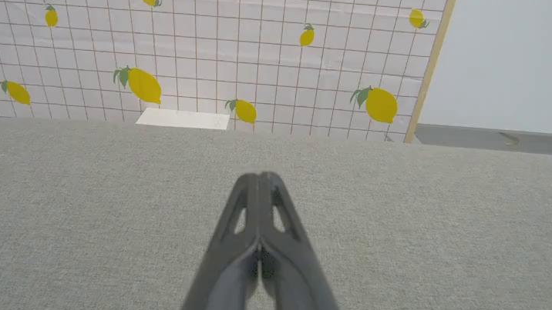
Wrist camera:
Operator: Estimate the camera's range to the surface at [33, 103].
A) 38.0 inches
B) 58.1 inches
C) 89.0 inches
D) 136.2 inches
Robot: A
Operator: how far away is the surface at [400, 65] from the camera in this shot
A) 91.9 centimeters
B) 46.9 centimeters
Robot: A
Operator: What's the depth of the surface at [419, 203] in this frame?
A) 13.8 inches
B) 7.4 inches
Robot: A
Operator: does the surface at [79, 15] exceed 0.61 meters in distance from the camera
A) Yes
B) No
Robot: A
